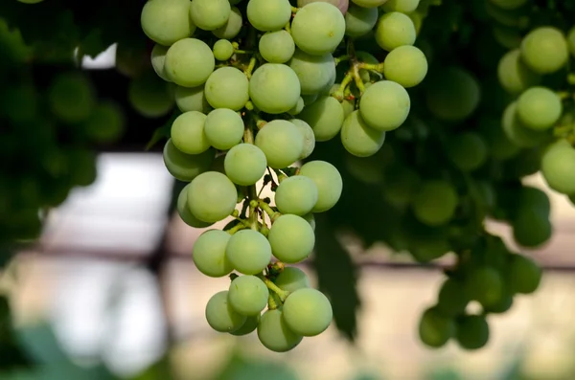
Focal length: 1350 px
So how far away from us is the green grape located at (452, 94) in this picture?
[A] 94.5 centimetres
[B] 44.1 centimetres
B

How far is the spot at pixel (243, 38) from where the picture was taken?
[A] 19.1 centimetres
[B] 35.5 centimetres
B

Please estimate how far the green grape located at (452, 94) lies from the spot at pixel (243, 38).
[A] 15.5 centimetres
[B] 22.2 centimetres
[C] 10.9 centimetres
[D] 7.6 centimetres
C

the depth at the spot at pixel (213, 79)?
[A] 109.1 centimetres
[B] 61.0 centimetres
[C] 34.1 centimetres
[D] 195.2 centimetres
C

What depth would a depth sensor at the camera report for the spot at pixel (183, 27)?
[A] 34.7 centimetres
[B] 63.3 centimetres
A

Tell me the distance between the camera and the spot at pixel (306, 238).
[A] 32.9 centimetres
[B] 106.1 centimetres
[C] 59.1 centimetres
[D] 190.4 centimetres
A

